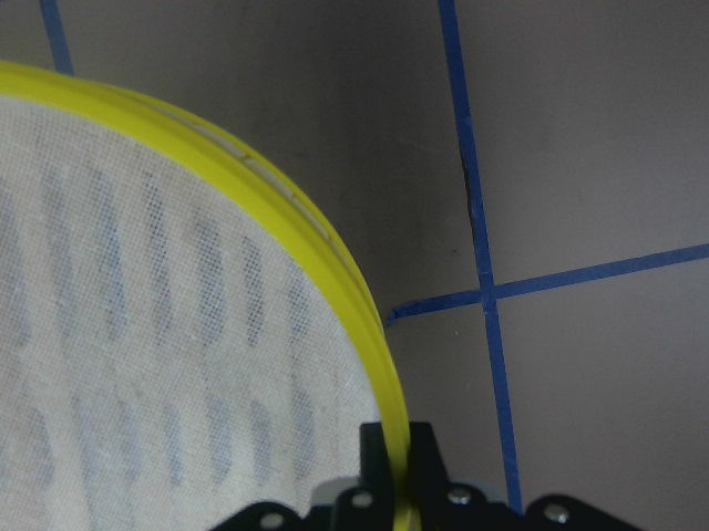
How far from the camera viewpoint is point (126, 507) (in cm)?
17.7

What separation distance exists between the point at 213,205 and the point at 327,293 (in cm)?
4.6

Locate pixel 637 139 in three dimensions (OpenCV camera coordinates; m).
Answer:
(0.183, -0.081, 0.338)

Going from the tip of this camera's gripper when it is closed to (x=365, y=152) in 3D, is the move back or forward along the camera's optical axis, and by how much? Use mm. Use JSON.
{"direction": "forward", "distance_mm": 167}

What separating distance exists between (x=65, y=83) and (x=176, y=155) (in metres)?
0.031

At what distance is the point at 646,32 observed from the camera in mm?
327

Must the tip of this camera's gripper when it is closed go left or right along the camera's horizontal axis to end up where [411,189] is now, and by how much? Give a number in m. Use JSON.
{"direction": "right", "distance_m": 0.022}

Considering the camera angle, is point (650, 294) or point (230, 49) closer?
point (230, 49)

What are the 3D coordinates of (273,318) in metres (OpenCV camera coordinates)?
(-0.028, 0.017, 0.160)

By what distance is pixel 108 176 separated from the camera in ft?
0.471

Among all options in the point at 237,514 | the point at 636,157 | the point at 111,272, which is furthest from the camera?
the point at 636,157

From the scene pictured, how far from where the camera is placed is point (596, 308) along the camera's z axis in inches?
14.04

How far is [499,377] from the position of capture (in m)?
0.361

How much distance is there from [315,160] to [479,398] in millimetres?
200

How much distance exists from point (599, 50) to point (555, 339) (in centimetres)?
19.3

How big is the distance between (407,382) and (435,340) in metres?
0.036

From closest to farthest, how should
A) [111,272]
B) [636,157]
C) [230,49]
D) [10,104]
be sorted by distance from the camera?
[10,104] → [111,272] → [230,49] → [636,157]

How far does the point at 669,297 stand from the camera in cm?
35.9

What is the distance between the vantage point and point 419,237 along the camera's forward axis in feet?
1.112

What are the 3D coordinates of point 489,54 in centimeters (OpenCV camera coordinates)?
(8.0, -13.1, 32.2)

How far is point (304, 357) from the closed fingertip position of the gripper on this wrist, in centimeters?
4.1

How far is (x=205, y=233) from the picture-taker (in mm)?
151

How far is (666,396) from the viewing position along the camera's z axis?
372 millimetres

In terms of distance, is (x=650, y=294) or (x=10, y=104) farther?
(x=650, y=294)

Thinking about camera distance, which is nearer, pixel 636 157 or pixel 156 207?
pixel 156 207

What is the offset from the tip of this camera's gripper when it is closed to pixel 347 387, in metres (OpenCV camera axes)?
(-0.015, -0.021, 0.001)

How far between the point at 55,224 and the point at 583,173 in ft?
1.009
